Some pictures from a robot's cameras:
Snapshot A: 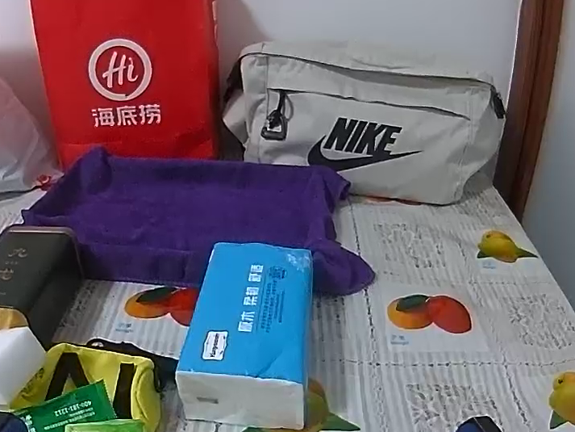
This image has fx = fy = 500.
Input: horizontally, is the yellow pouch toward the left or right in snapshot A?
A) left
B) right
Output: A
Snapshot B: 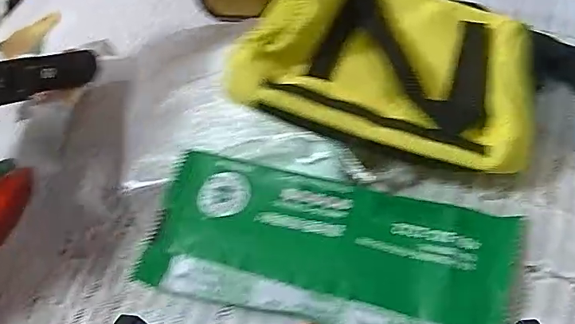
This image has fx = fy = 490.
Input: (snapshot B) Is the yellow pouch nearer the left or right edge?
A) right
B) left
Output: A
